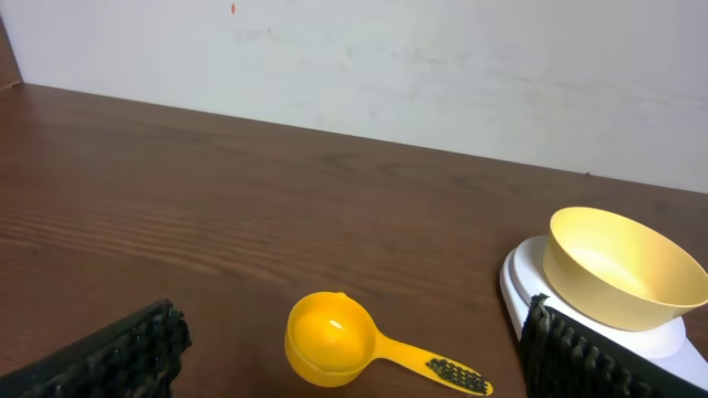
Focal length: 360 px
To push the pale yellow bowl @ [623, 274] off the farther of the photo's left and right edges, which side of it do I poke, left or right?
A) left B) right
B
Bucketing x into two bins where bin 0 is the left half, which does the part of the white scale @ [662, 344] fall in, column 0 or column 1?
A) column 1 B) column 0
A
